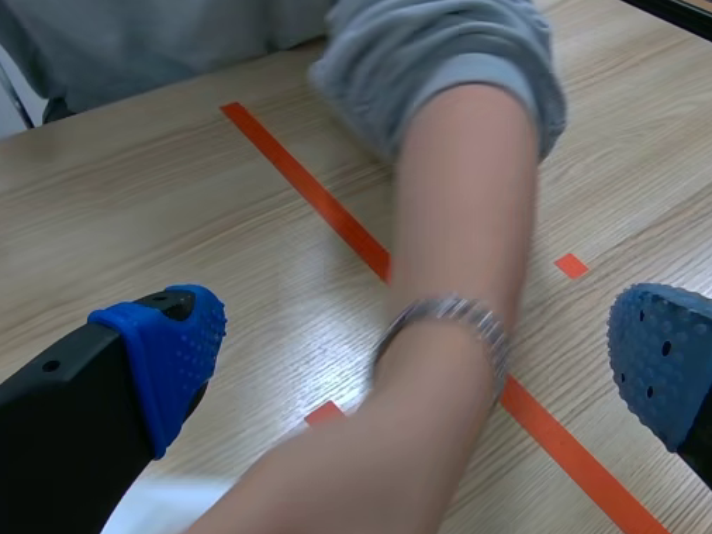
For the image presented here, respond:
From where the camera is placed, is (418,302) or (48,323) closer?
(418,302)

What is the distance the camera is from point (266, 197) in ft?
1.45

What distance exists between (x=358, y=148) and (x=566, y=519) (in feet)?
1.07

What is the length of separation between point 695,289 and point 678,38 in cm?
37.3

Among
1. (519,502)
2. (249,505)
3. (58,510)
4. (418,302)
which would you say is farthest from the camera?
(519,502)

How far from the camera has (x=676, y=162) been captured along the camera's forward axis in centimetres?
47.6

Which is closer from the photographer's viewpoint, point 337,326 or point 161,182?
point 337,326

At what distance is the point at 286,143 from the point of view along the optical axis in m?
0.49

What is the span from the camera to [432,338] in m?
0.20

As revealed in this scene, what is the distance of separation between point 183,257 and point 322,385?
146 mm

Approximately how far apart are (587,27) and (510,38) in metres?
0.40

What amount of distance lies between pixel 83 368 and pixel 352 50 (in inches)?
11.42

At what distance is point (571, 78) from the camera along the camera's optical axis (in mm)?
558

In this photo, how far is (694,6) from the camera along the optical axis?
672 mm

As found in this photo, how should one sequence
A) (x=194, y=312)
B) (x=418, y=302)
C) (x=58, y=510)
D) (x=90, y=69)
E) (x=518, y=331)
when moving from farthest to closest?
(x=90, y=69), (x=518, y=331), (x=418, y=302), (x=194, y=312), (x=58, y=510)

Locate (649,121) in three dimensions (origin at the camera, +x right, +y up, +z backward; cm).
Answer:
(27.6, 13.6, -51.3)

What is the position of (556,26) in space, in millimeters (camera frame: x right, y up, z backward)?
(227, 273, -625)

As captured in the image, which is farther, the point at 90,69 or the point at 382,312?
the point at 90,69

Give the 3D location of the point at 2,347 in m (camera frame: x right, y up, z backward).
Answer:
(-0.226, -0.051, -0.355)

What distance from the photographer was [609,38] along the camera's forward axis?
2.004 feet

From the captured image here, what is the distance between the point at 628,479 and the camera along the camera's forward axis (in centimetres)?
30.1

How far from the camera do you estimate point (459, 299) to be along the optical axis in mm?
213

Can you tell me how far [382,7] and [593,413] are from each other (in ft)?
0.89
